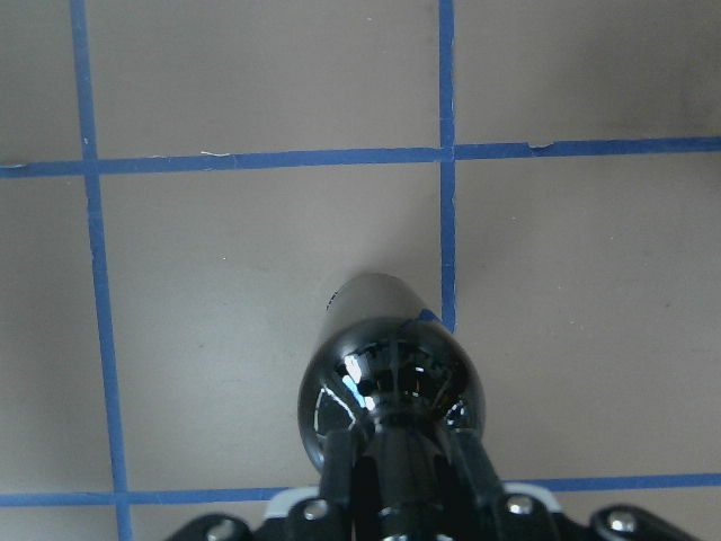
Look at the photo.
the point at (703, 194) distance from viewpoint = 14 inches
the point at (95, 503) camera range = 15 inches
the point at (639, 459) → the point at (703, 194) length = 8 inches
